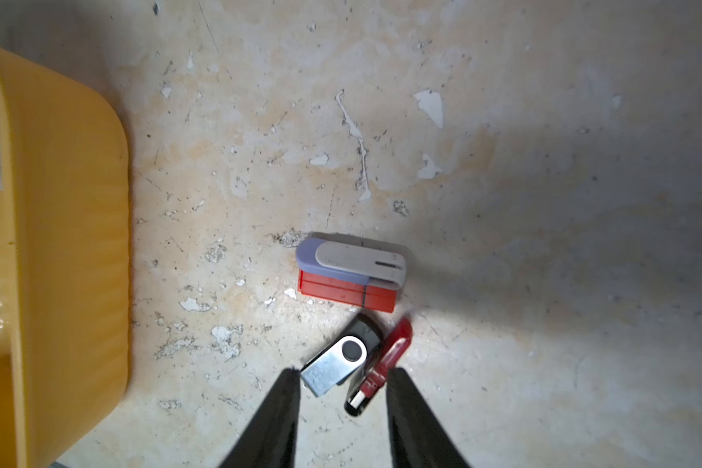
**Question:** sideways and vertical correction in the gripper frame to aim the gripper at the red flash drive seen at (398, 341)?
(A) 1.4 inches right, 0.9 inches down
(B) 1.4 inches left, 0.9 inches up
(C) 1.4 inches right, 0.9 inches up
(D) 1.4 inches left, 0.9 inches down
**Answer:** A

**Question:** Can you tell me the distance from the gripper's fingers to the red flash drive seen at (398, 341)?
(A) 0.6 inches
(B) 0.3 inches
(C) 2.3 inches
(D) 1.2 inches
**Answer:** C

